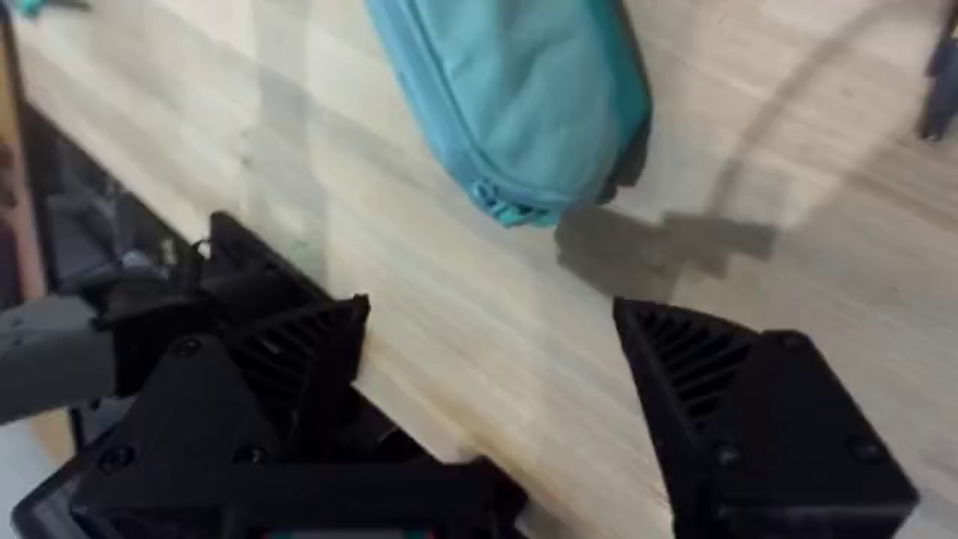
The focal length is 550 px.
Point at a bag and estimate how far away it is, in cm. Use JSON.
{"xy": [517, 68], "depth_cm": 21.8}
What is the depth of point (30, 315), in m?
0.335
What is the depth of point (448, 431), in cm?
41.6
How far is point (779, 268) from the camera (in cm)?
24.4
